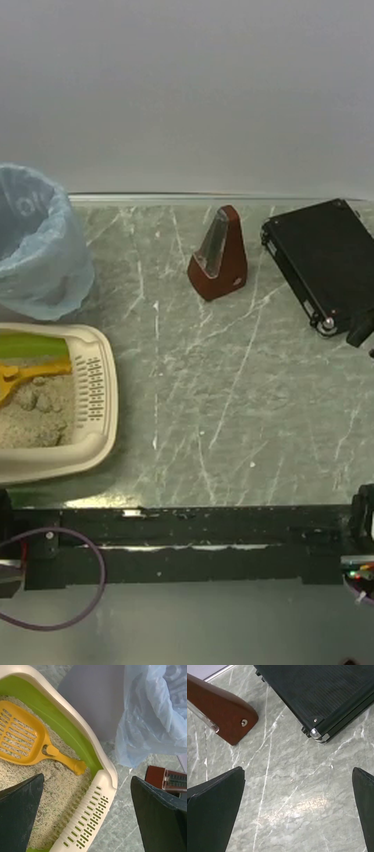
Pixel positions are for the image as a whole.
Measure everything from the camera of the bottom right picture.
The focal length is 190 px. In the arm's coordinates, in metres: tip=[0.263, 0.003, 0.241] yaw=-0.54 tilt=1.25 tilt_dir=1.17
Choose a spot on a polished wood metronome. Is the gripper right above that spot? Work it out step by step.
Polished wood metronome: pixel (215, 706)
Going straight down, the gripper lands at: (353, 796)
Gap right in the image ≈ -0.258 m
Gap up in the image ≈ 0.191 m
Image right, in the arm's axes = (cos(yaw), sin(yaw)) = (cos(-0.54), sin(-0.54)) = (0.858, -0.514)
Image up, in the arm's axes = (-sin(yaw), cos(yaw)) = (0.514, 0.858)
Move = gap right × image right + gap up × image up = -0.258 × (0.858, -0.514) + 0.191 × (0.514, 0.858) = (-0.123, 0.296) m
New position = tip + move = (0.263, 0.003) + (-0.123, 0.296) = (0.140, 0.299) m
Length of the move = √((-0.123)² + 0.296²) = 0.321 m
Lined up (within 0.02 m)? 0.321 ≥ 0.02, so no
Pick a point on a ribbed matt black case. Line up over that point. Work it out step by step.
Ribbed matt black case: pixel (325, 677)
Going straight down, the gripper lands at: (353, 796)
Gap right in the image ≈ -0.025 m
Gap up in the image ≈ 0.232 m
Image right, in the arm's axes = (cos(yaw), sin(yaw)) = (cos(-0.54), sin(-0.54)) = (0.858, -0.514)
Image up, in the arm's axes = (-sin(yaw), cos(yaw)) = (0.514, 0.858)
Move = gap right × image right + gap up × image up = -0.025 × (0.858, -0.514) + 0.232 × (0.514, 0.858) = (0.098, 0.212) m
New position = tip + move = (0.263, 0.003) + (0.098, 0.212) = (0.361, 0.215) m
Length of the move = √(0.098² + 0.212²) = 0.234 m
Lined up already (within 0.02 m)? 0.234 ≥ 0.02, so no
